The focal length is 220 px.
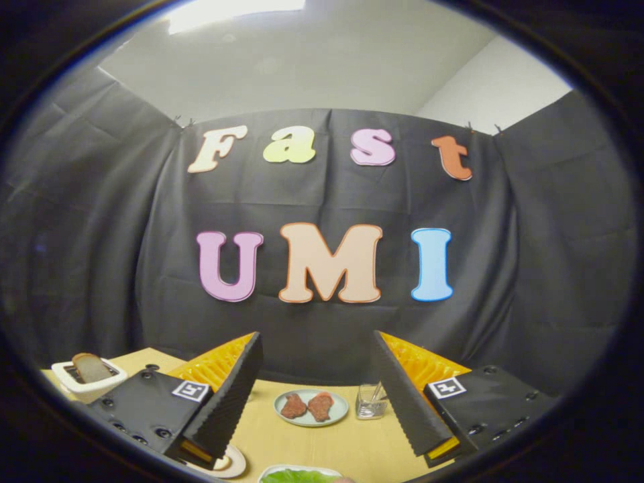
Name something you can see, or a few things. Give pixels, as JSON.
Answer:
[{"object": "brown bread slice", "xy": [92, 367]}, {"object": "tan wooden counter", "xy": [351, 449]}]

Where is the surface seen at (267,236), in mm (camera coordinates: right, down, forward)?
(-189, -21, 743)

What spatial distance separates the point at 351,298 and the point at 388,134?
0.751m

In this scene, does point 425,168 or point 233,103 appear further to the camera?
point 233,103

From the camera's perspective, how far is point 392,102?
1.549 metres

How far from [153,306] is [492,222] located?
1461 mm

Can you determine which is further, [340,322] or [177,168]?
[177,168]

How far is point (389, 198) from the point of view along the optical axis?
732 millimetres

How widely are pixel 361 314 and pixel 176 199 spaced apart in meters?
0.923

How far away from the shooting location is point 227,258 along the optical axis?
74.5 centimetres

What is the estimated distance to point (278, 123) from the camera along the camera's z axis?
0.825 meters

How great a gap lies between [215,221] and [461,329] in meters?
1.033

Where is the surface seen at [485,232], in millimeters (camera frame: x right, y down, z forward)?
(626, -48, 674)

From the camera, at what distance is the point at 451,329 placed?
24.64 inches

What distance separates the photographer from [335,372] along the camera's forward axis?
2.180ft

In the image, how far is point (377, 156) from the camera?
76.5 cm

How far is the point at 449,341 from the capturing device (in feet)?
2.034
